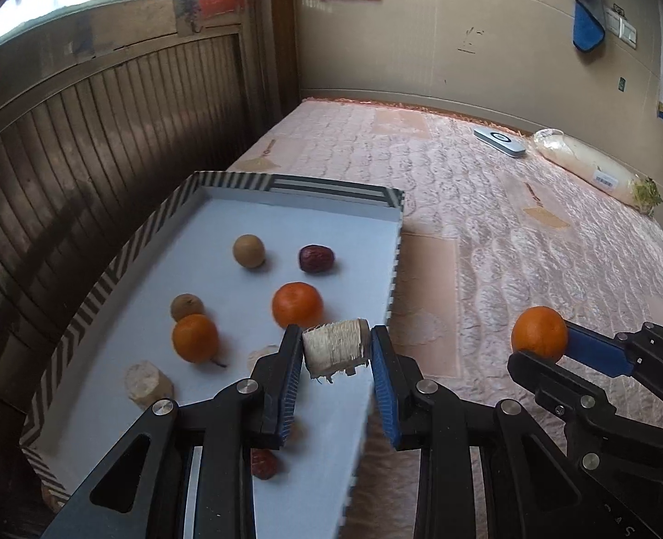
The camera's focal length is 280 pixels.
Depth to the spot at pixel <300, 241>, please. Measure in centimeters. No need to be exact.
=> 25 centimeters.
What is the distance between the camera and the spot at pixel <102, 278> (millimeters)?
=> 176 millimeters.
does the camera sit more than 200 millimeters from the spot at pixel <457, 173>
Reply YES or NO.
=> YES.
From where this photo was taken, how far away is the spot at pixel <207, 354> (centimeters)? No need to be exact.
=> 16 centimeters.
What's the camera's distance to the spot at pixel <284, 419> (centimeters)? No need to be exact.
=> 7 centimeters.
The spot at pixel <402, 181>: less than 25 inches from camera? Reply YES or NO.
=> YES.
